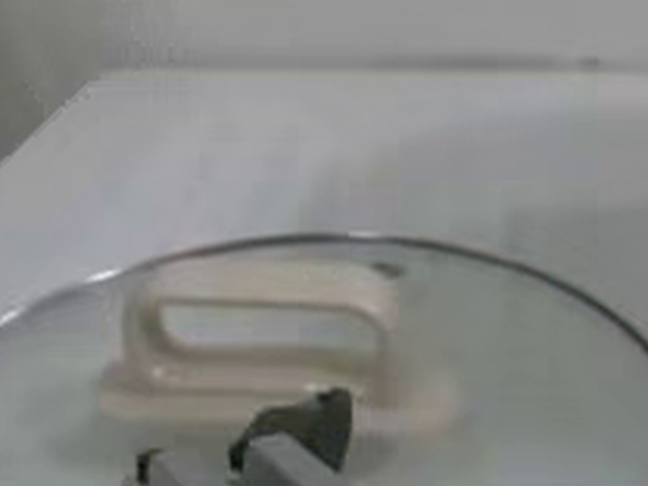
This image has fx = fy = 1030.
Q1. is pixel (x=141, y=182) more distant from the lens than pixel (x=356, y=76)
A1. No

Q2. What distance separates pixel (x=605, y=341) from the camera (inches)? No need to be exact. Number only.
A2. 15

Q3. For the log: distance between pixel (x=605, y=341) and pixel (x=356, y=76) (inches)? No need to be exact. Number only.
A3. 13

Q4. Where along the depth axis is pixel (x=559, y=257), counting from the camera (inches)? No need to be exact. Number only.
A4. 18

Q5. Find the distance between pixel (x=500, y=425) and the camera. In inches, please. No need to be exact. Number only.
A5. 14

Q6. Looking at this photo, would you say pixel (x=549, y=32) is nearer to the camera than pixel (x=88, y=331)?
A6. No

